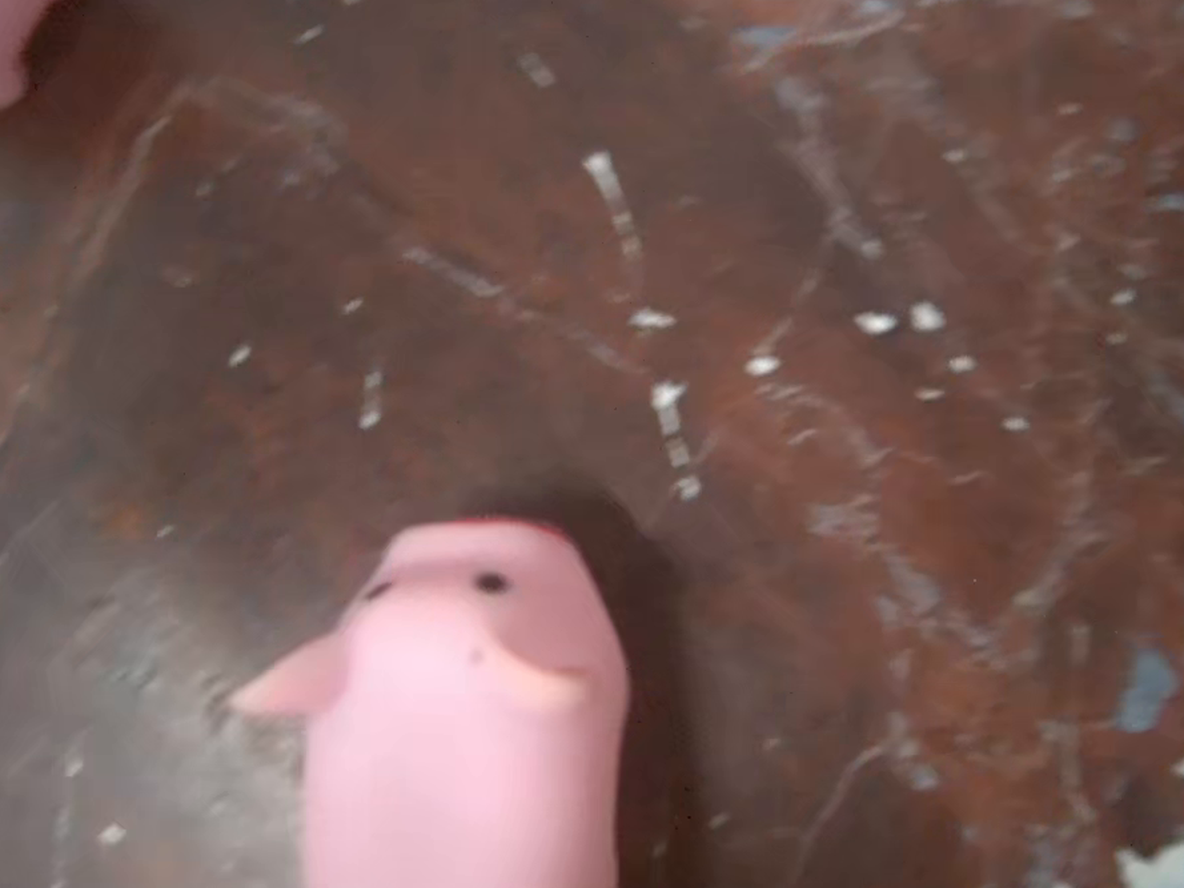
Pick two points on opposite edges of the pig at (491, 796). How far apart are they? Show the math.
Real size ~ 3.1 cm
Edges: (301, 861), (620, 752)
Size in pixels = sqrt((620 - 301)**2 + (861 - 752)**2) = 337 px
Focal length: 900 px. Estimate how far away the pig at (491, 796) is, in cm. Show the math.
Depth = focal length * real size / size in pixels = 900 * 3.1 / 337 = 8.3 cm
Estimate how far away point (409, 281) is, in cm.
11.5
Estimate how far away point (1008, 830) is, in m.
0.101
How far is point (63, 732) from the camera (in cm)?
11.0
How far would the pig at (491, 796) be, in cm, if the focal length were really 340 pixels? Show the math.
Depth = focal length * real size / size in pixels = 340 * 3.1 / 337 = 3.1 cm
